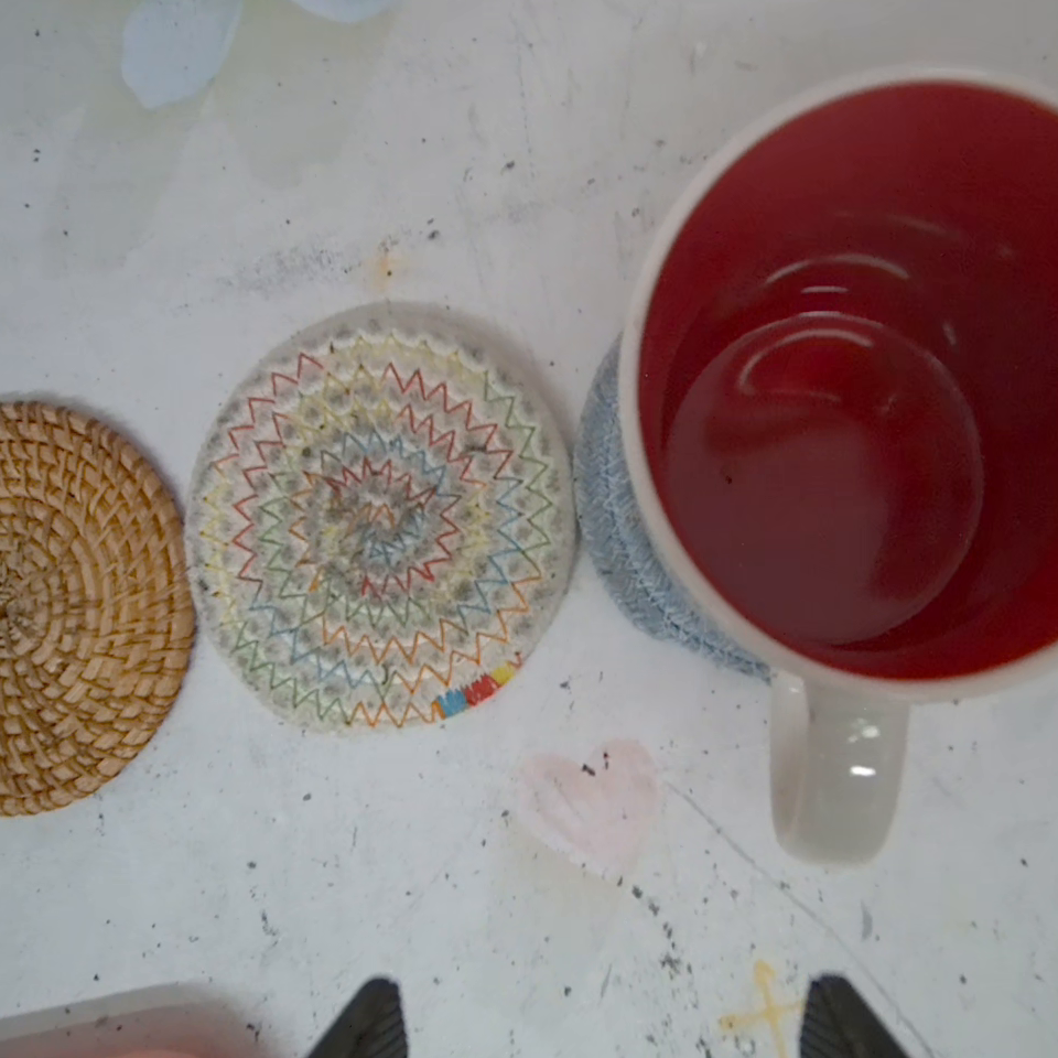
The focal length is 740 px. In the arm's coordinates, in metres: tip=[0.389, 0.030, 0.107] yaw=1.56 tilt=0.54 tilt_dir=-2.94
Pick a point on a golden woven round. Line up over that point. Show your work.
Golden woven round: pixel (18, 596)
Where the gripper would land: (642, 826)
Offset right in the image: about -0.173 m
Offset up in the image: about 0.056 m
Image right, in the arm's axes = (cos(yaw), sin(yaw)) = (cos(1.56), sin(1.56)) = (0.011, 1.000)
Image up, in the arm's axes = (-sin(yaw), cos(yaw)) = (-1.000, 0.011)
Move = offset right * image right + offset up * image up = -0.173 * (0.011, 1.000) + 0.056 * (-1.000, 0.011) = (-0.058, -0.172) m
New position = tip + move = (0.389, 0.030) + (-0.058, -0.172) = (0.331, -0.142) m
Length of the move = sqrt((-0.058)^2 + (-0.172)^2) = 0.182 m
Already lined up (within 0.02 m)? 0.182 >= 0.02, so no
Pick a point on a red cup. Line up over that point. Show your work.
Red cup: pixel (921, 367)
Where the gripper would land: (642, 826)
Offset right in the image: about 0.068 m
Offset up in the image: about 0.105 m
Image right, in the arm's axes = (cos(yaw), sin(yaw)) = (cos(1.56), sin(1.56)) = (0.011, 1.000)
Image up, in the arm's axes = (-sin(yaw), cos(yaw)) = (-1.000, 0.011)
Move = offset right * image right + offset up * image up = 0.068 * (0.011, 1.000) + 0.105 * (-1.000, 0.011) = (-0.104, 0.069) m
New position = tip + move = (0.389, 0.030) + (-0.104, 0.069) = (0.285, 0.099) m
Length of the move = sqrt((-0.104)^2 + 0.069^2) = 0.125 m
Already lined up (within 0.02 m)? 0.125 >= 0.02, so no
